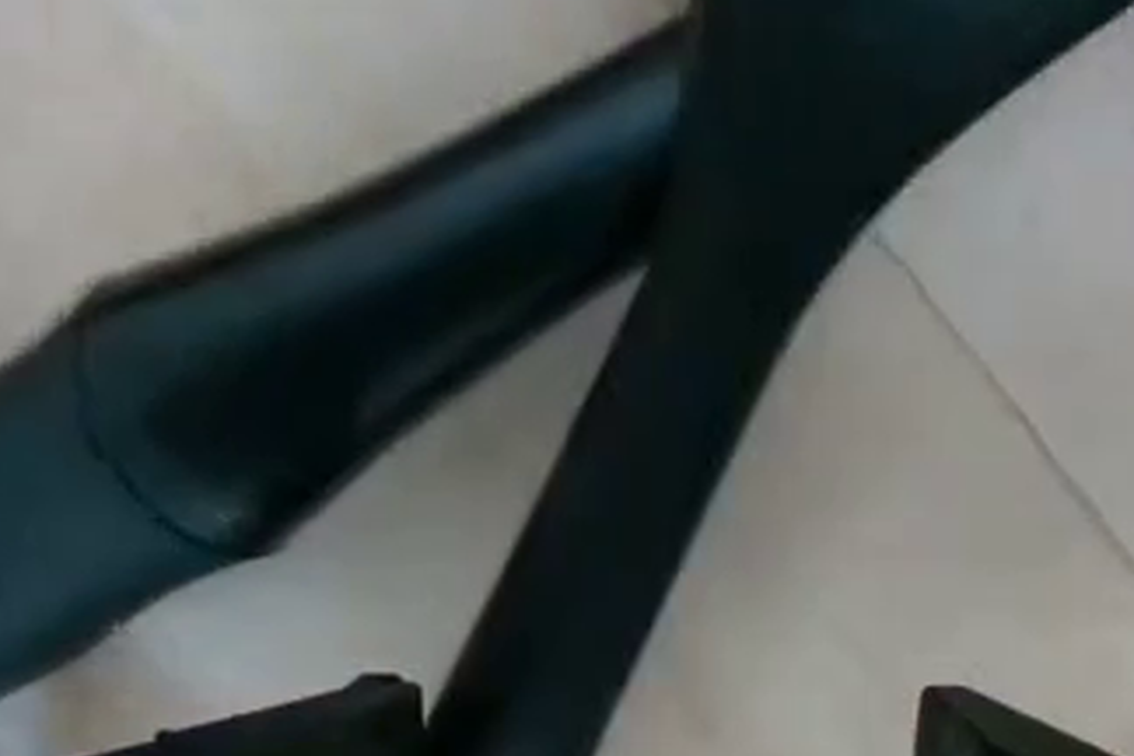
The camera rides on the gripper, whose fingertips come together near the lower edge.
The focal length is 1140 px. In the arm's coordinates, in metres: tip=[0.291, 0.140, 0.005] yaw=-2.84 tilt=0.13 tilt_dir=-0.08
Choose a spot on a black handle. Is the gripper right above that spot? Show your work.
Black handle: pixel (141, 449)
Where the gripper would land: (686, 641)
Error right in the picture ~ -0.049 m
Error up in the picture ~ 0.027 m
Picture right, in the arm's axes = (cos(yaw), sin(yaw)) = (cos(-2.84), sin(-2.84)) = (-0.955, -0.297)
Picture up, in the arm's axes = (-sin(yaw), cos(yaw)) = (0.297, -0.955)
Move = error right * picture right + error up * picture up = -0.049 * (-0.955, -0.297) + 0.027 * (0.297, -0.955) = (0.055, -0.011) m
Target = tip + move = (0.291, 0.140) + (0.055, -0.011) = (0.346, 0.129) m
Length of the move = sqrt(0.055**2 + (-0.011)**2) = 0.056 m
Lined up (within 0.02 m)? 0.056 >= 0.02, so no
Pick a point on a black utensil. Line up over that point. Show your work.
Black utensil: pixel (883, 8)
Where the gripper would land: (686, 641)
Error right in the picture ~ 0.016 m
Error up in the picture ~ 0.064 m
Picture right, in the arm's axes = (cos(yaw), sin(yaw)) = (cos(-2.84), sin(-2.84)) = (-0.955, -0.297)
Picture up, in the arm's axes = (-sin(yaw), cos(yaw)) = (0.297, -0.955)
Move = error right * picture right + error up * picture up = 0.016 * (-0.955, -0.297) + 0.064 * (0.297, -0.955) = (0.004, -0.066) m
Target = tip + move = (0.291, 0.140) + (0.004, -0.066) = (0.295, 0.074) m
Length of the move = sqrt(0.004**2 + (-0.066)**2) = 0.066 m
Lined up before the move (within 0.02 m)? 0.066 >= 0.02, so no
